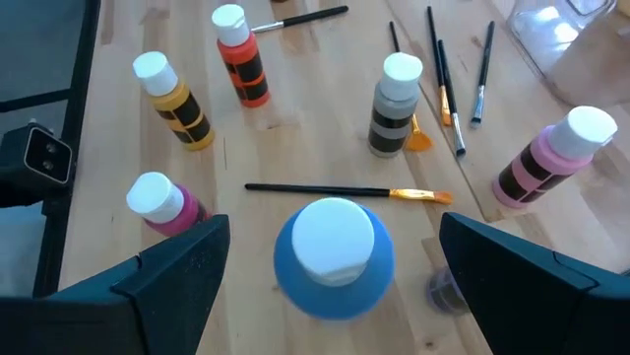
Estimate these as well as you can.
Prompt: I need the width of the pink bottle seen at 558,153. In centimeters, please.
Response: Close to 3.3cm.

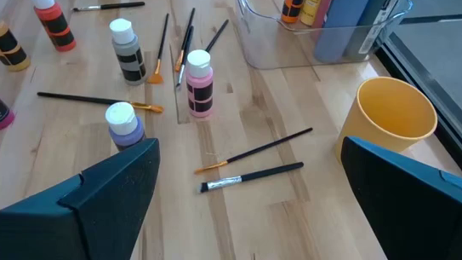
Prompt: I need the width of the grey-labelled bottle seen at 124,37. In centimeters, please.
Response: Close to 3.1cm.

